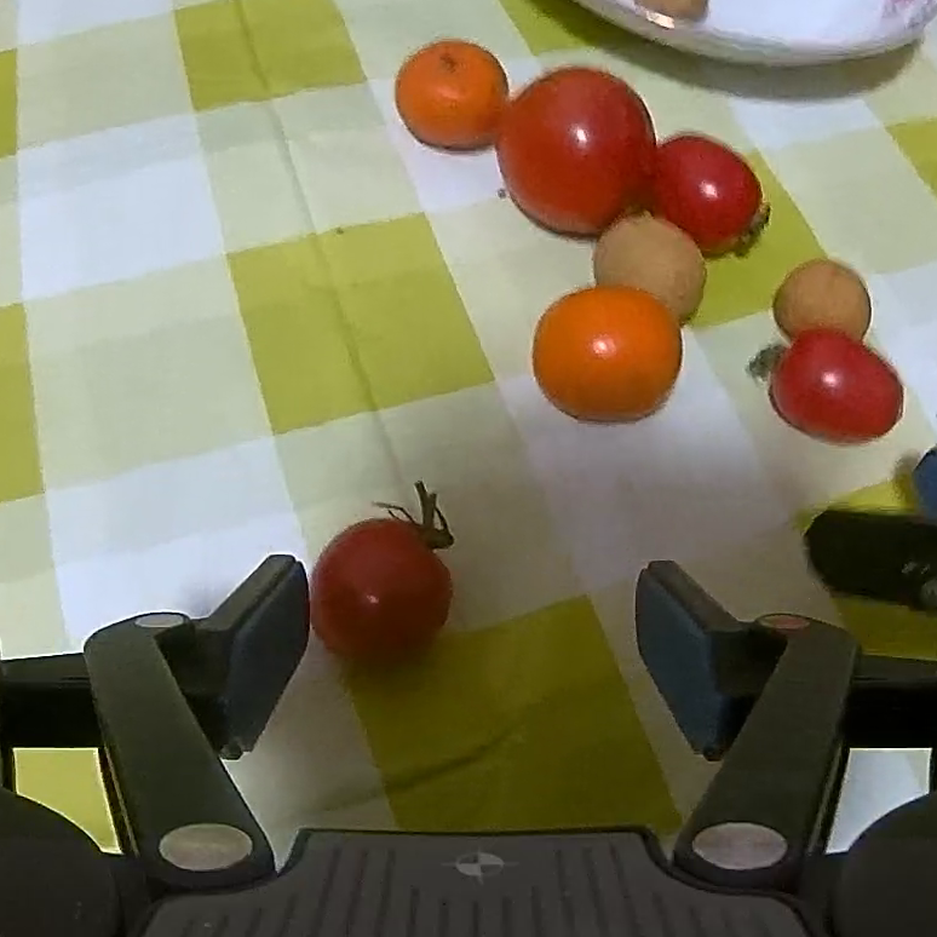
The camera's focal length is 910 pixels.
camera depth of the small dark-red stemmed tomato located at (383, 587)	17 cm
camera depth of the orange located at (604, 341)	20 cm
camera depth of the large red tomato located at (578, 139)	22 cm
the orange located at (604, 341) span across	3 cm
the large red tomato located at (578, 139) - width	4 cm
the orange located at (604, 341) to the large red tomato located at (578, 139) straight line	6 cm
